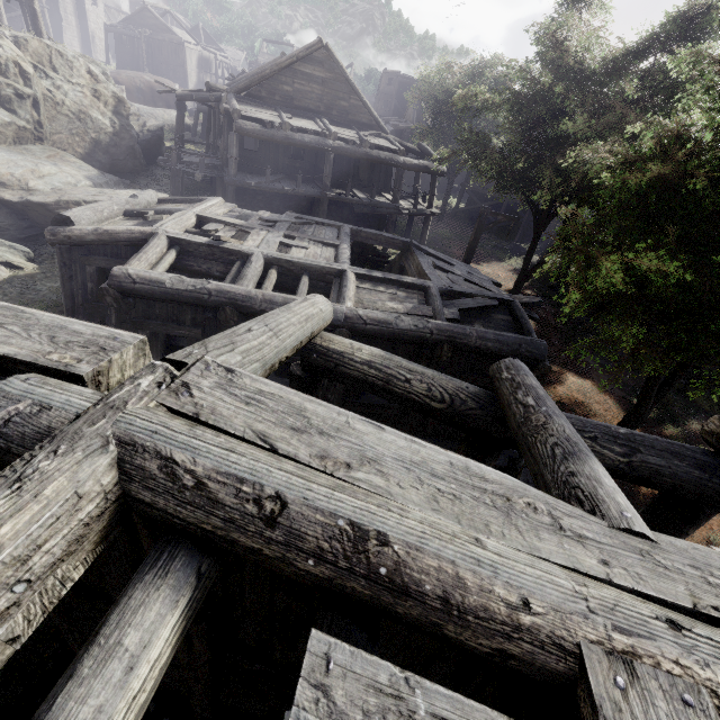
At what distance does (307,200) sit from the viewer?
20.6 metres

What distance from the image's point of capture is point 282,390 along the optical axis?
71.1 inches

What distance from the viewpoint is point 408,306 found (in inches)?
330

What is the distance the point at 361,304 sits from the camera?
823cm

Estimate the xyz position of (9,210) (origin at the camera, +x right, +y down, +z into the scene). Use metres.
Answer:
(-12.21, -5.20, 12.55)

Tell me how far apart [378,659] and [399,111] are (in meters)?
69.5

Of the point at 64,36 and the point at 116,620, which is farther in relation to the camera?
the point at 64,36

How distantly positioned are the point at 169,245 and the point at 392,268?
9.65 meters

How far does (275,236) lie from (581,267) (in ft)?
24.6

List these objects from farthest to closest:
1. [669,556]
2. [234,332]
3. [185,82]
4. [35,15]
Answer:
[185,82] → [35,15] → [234,332] → [669,556]

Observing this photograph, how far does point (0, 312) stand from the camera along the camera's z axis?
1904 millimetres

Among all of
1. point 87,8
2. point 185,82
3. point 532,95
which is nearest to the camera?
point 532,95

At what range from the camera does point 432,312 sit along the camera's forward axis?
8305mm

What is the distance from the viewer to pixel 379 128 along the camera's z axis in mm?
20328

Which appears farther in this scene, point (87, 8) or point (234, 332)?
point (87, 8)

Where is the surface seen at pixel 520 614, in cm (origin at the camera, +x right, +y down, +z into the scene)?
(53, 83, 118)

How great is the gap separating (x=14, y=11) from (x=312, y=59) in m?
52.1

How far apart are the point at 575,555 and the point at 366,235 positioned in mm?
12630

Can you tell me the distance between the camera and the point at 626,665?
1122mm

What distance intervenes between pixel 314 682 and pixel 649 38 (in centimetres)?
2045

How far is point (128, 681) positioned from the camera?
40.1 inches

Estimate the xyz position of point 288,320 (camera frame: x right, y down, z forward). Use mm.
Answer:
(-576, -322, 2902)

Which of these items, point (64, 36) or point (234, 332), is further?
point (64, 36)
